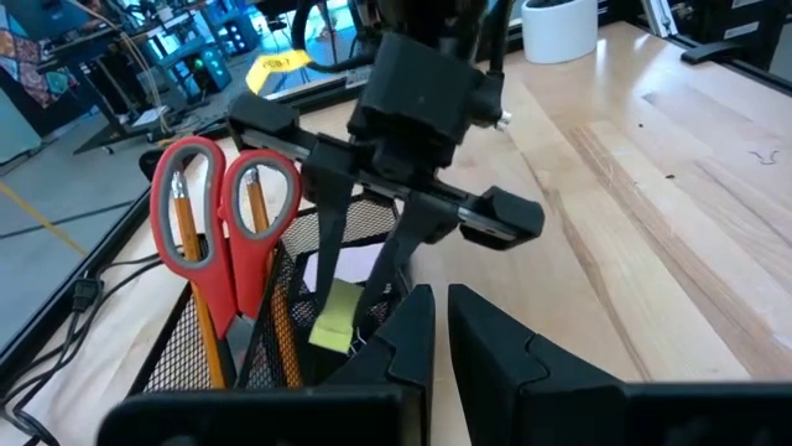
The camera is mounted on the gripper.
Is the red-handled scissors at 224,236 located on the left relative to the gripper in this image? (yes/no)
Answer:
yes
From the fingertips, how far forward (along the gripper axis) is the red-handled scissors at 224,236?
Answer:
It's 8.9 cm.
